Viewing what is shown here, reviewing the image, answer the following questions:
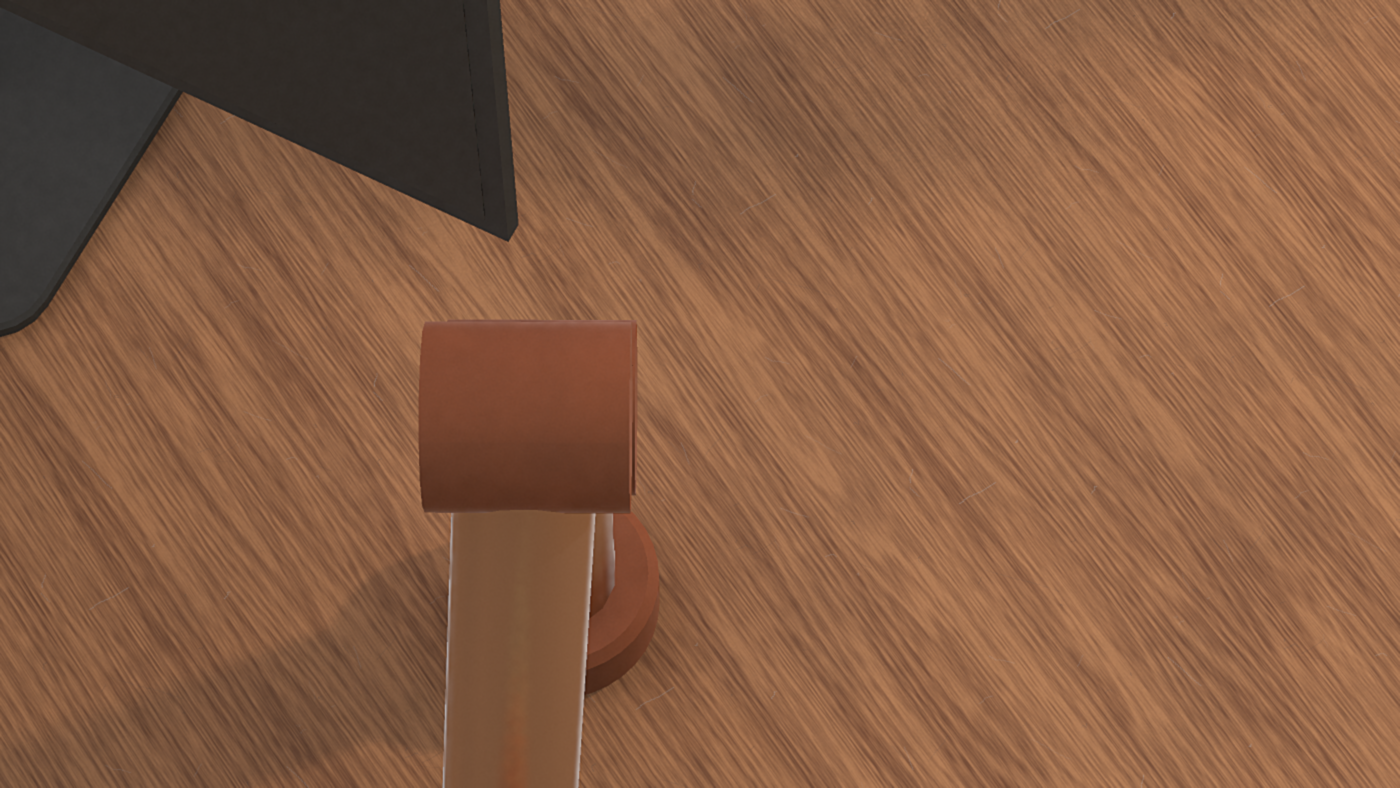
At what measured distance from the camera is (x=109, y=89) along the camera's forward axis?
5.477 ft

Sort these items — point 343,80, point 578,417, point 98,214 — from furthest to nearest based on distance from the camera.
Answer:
point 98,214 → point 343,80 → point 578,417

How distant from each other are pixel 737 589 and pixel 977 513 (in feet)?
0.322

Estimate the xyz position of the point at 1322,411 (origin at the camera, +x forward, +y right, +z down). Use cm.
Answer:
(162.5, 24.3, 0.7)

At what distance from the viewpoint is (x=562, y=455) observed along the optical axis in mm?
1271

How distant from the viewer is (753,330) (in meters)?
1.638

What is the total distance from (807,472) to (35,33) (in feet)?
1.190

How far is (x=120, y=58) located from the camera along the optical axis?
1537mm

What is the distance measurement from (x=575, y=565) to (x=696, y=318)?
1.095 feet

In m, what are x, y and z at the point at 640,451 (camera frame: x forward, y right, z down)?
(1.617, -0.023, 0.022)

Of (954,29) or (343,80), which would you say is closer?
(343,80)

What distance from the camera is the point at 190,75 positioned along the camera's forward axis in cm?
151.8

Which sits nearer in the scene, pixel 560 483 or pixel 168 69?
pixel 560 483

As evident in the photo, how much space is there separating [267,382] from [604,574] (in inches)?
7.17

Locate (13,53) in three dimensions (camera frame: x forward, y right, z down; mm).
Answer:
(1676, -277, -137)

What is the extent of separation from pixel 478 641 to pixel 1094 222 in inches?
16.60

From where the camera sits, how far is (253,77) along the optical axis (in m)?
1.492

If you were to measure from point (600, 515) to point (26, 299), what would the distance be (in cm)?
29.0

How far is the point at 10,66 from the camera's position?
1.673 meters

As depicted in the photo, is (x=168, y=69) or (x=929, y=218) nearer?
(x=168, y=69)

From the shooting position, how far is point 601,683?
5.145ft

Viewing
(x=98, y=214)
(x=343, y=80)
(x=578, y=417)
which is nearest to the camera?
(x=578, y=417)

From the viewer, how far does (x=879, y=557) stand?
1600 millimetres
